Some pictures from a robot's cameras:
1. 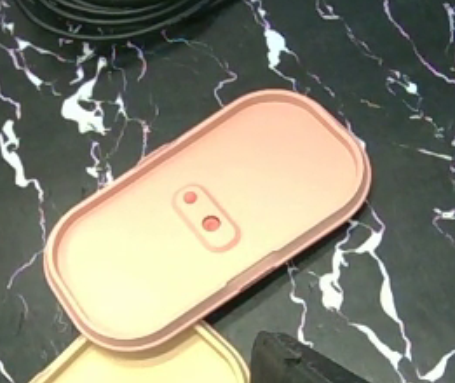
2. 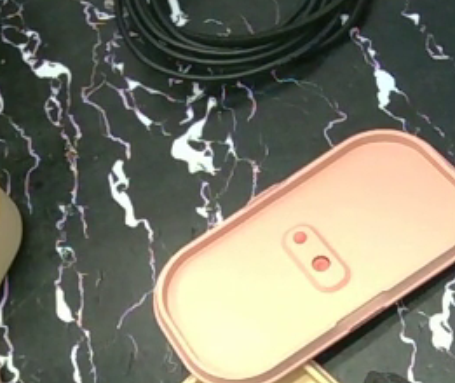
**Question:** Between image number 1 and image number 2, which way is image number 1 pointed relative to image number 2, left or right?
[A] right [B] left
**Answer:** A

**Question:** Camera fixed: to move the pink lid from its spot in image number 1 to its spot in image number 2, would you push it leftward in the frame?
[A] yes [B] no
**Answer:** B

